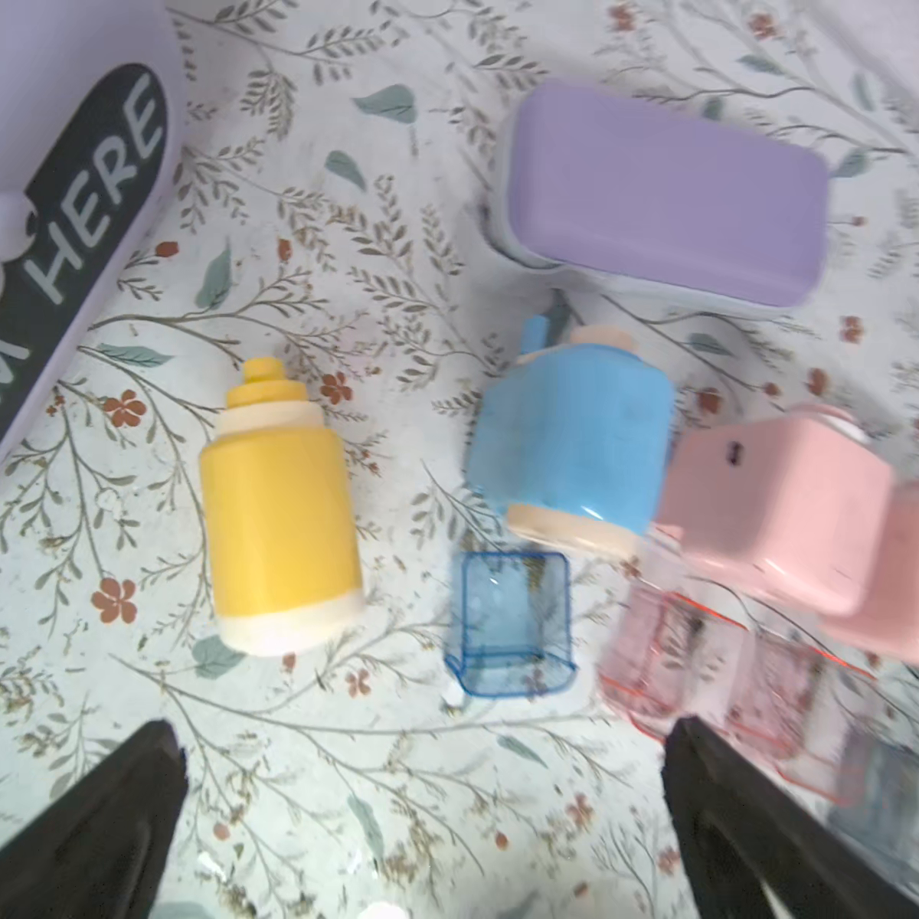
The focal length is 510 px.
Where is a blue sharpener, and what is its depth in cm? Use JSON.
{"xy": [572, 444], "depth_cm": 17.2}
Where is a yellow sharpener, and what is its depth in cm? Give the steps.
Location: (282, 518)
Endpoints: (203, 515), (351, 497)
Apparent size = √((351 - 203)² + (515 - 497)²) = 149 px
Actual size ≈ 4.4 cm
Depth = focal length × actual size / apparent size = 510 × 4.4 / 149 = 15.1 cm
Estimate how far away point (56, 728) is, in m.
0.209
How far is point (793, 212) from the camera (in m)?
0.239
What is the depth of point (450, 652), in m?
0.242
